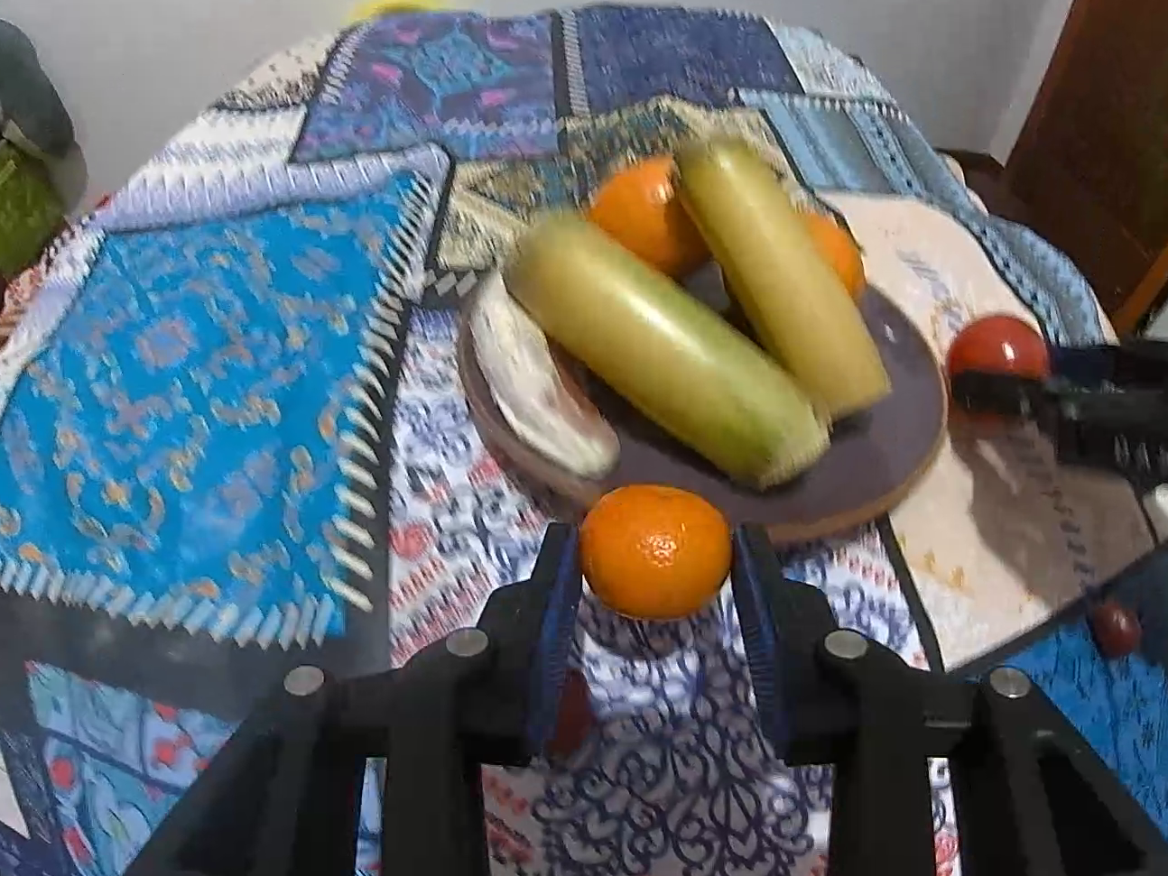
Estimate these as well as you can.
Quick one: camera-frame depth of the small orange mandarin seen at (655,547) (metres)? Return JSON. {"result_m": 0.103}
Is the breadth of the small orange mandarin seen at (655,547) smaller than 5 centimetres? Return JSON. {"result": true}
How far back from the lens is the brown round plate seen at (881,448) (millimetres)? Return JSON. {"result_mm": 188}
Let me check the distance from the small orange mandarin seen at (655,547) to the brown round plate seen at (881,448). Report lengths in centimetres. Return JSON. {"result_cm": 11.7}
